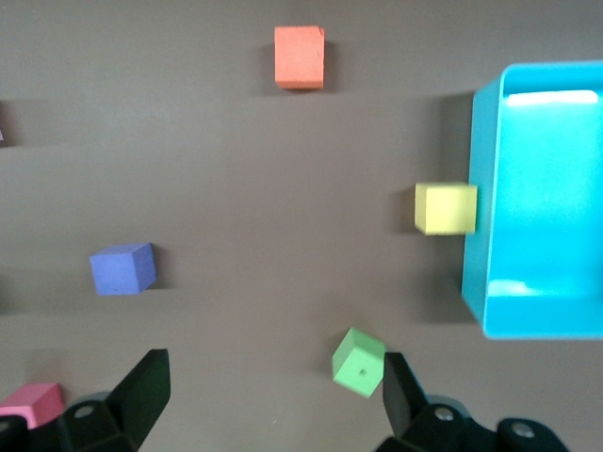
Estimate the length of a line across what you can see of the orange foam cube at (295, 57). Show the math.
True span: about 5.8 cm
Edges: (275, 57), (323, 57)
Span in the image = 323 - 275 = 48 px
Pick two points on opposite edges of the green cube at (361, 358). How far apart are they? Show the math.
True span: about 8.3 cm
Edges: (347, 388), (372, 337)
Span in the image = sqrt((372 - 347)^2 + (388 - 337)^2) = 57 px
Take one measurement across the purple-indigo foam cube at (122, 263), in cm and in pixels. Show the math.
True span: about 7.2 cm
Edges: (119, 245), (127, 293)
Span in the image = sqrt((127 - 119)^2 + (293 - 245)^2) = 49 px
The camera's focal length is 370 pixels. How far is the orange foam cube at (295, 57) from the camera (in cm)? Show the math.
Depth = focal length * true span / span in the image = 370 * 5.8 / 48 = 44.7 cm
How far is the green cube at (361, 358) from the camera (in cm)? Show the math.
Depth = focal length * true span / span in the image = 370 * 8.3 / 57 = 53.9 cm
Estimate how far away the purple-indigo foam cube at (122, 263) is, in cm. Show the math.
Depth = focal length * true span / span in the image = 370 * 7.2 / 49 = 54.4 cm
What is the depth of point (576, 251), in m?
0.523
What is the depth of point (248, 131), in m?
0.515
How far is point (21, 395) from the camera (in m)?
0.587
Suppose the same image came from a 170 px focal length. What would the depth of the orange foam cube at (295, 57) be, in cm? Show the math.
Depth = focal length * true span / span in the image = 170 * 5.8 / 48 = 20.5 cm
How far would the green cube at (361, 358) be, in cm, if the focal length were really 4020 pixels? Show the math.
Depth = focal length * true span / span in the image = 4020 * 8.3 / 57 = 585.4 cm
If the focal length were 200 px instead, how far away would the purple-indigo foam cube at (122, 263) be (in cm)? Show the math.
Depth = focal length * true span / span in the image = 200 * 7.2 / 49 = 29.4 cm
